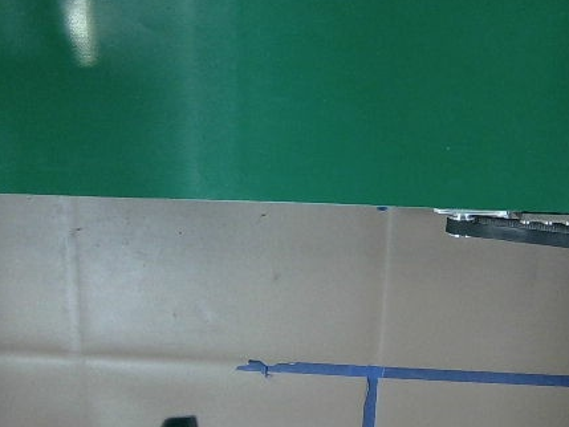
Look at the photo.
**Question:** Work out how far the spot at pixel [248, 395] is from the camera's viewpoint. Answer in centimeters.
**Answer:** 52.3 cm.

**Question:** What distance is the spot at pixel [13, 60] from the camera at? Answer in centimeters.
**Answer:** 39.7 cm.

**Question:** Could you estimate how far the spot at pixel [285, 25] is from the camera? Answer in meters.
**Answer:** 0.372 m.

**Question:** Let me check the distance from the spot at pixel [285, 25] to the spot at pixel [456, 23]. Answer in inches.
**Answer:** 4.0 in.

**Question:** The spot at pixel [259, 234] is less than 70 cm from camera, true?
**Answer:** Yes.

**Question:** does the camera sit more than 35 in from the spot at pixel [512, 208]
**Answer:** No.

